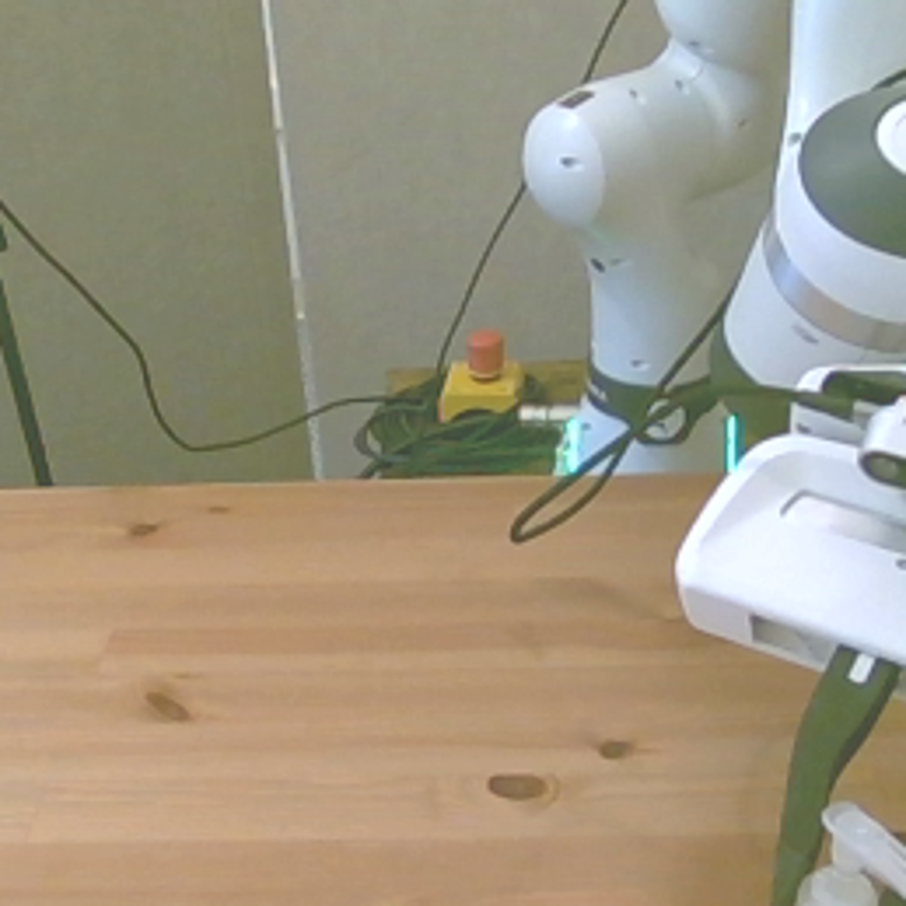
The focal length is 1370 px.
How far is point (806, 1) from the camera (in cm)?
64.5
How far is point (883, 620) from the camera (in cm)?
47.7
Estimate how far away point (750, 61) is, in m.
0.661
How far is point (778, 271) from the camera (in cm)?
55.0
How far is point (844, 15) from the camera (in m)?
0.651
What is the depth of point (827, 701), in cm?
47.4
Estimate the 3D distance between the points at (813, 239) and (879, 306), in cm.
3.6
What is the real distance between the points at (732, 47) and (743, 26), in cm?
1.1
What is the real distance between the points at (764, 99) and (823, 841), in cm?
37.9
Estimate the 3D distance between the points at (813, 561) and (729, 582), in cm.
3.1
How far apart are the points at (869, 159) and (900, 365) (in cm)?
9.2
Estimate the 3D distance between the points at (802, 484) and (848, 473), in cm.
1.7
